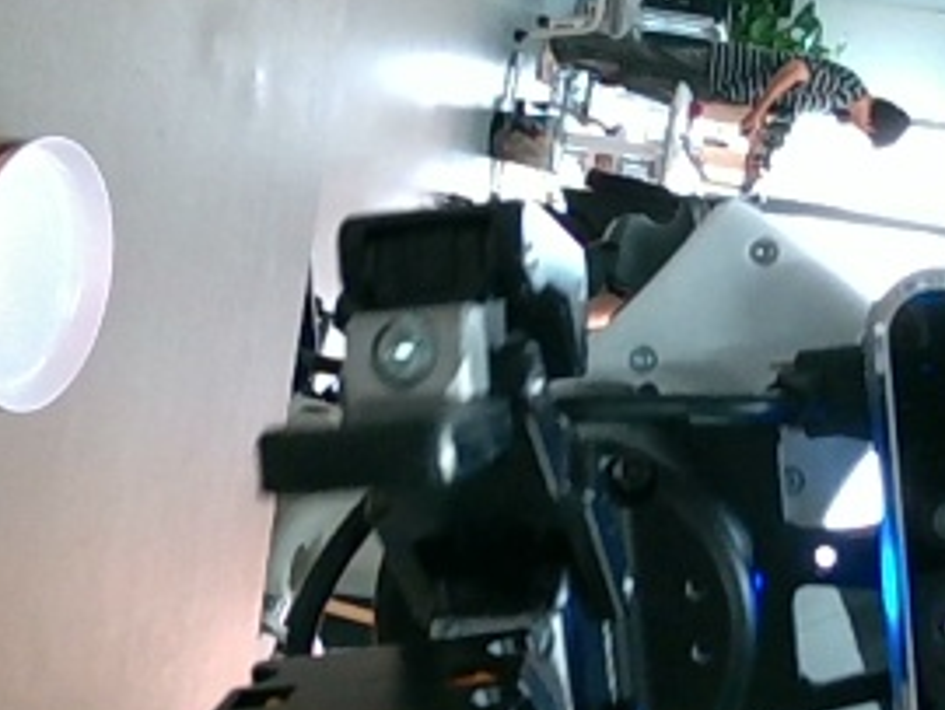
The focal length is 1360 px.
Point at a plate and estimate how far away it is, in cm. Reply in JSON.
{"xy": [26, 253], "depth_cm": 90.0}
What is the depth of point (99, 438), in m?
1.075
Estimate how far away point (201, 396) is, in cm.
126.4
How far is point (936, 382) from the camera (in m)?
0.265
